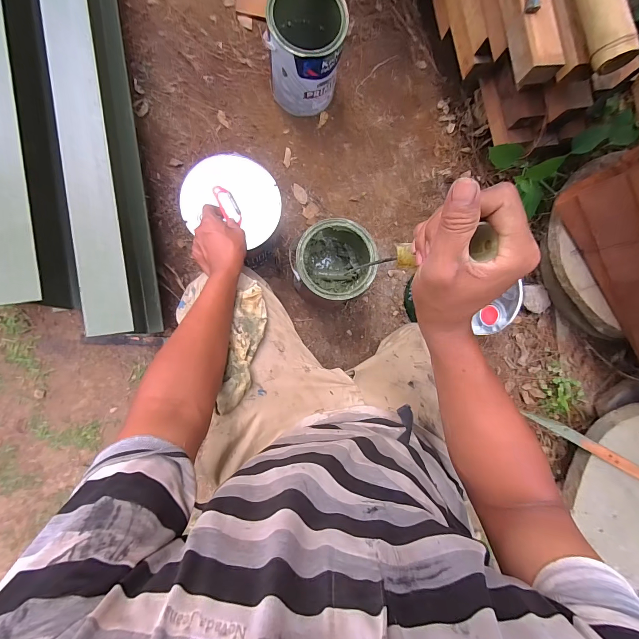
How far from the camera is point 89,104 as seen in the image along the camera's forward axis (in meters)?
0.545

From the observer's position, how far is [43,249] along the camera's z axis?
0.538 metres

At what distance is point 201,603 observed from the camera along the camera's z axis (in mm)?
174

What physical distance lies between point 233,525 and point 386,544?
0.384 ft

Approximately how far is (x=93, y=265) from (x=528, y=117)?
0.957 m

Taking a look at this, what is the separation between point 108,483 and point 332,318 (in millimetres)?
622

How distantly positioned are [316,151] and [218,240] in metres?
0.470

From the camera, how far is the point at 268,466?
324mm

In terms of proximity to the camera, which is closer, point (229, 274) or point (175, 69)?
point (229, 274)

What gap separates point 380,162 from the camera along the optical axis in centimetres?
83.6

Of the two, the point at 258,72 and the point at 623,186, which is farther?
the point at 258,72

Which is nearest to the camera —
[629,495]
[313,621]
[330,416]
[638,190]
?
[313,621]

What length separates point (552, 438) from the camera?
866 mm

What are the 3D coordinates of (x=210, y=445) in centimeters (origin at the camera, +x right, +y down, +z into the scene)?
(-16.3, 18.8, 46.9)

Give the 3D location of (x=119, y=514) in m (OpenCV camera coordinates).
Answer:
(-0.138, 0.135, 0.217)

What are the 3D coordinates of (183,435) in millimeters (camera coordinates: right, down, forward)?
(-130, 110, 299)

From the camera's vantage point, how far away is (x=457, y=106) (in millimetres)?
852

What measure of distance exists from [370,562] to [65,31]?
0.888m

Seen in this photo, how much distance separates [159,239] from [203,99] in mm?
380

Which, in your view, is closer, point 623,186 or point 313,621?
point 313,621

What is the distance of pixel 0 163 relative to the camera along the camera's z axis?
1.717ft

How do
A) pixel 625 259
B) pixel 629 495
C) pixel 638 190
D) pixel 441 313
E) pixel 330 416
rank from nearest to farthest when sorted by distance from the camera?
1. pixel 441 313
2. pixel 330 416
3. pixel 638 190
4. pixel 625 259
5. pixel 629 495

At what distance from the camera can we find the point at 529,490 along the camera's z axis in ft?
1.029
